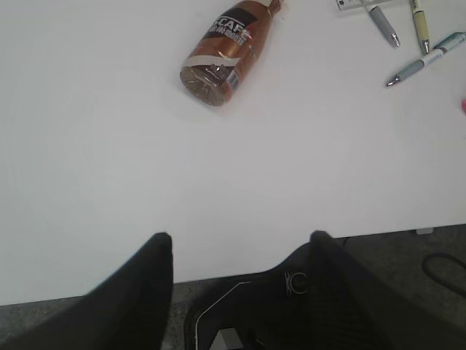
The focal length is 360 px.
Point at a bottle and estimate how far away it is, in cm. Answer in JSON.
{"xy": [220, 62], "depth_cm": 33.8}
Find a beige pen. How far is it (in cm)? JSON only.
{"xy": [418, 12], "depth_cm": 44.9}
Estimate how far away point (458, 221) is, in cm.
40.5
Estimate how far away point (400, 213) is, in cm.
39.6
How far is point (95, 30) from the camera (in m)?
0.387
